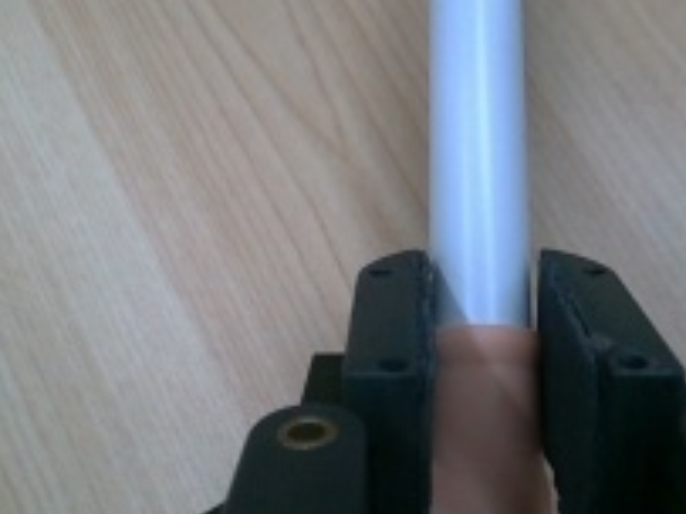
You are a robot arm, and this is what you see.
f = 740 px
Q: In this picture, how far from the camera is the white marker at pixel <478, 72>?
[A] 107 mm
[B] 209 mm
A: [A]
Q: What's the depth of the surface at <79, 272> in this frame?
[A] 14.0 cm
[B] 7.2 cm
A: [A]
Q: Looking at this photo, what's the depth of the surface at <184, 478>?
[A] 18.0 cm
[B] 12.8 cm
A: [B]
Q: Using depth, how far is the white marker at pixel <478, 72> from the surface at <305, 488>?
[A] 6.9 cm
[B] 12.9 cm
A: [A]
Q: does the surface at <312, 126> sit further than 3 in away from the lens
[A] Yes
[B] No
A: [A]
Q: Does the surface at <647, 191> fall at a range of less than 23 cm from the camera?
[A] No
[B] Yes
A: [B]
